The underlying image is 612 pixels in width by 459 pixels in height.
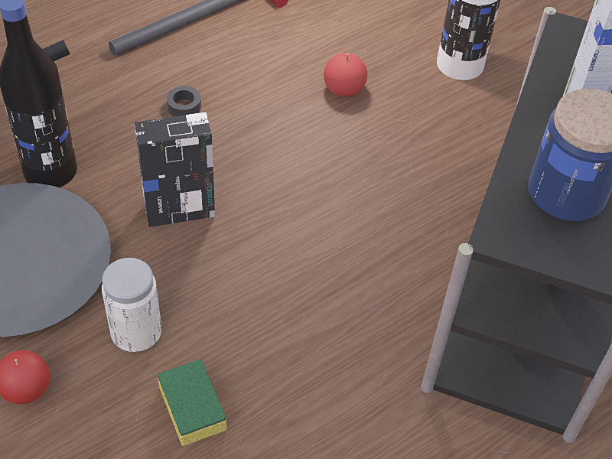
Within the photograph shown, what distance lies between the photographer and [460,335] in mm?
1284

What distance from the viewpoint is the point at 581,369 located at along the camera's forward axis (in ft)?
3.628

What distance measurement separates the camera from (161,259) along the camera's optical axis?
1.353 meters

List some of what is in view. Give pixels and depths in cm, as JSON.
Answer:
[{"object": "sponge", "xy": [192, 402], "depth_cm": 118.7}, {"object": "bottle", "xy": [34, 103], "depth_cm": 128.9}]

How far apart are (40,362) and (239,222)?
0.346m

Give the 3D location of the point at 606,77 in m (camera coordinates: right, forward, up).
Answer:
(0.316, 1.061, 0.160)

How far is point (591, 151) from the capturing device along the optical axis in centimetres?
97.0

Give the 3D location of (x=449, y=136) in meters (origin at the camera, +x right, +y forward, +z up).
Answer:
(0.216, 1.518, 0.140)

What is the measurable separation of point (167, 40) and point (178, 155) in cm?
39.9

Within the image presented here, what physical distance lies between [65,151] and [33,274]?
17.9cm

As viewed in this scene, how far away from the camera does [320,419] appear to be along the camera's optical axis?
3.992 ft

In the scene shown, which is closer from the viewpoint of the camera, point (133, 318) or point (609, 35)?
point (609, 35)

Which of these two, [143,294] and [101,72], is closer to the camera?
[143,294]

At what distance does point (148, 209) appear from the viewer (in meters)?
1.356

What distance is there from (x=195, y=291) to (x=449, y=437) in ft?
1.239

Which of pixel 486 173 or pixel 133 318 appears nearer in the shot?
pixel 133 318

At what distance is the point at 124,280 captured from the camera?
1182mm

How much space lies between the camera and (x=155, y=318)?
1.232 metres
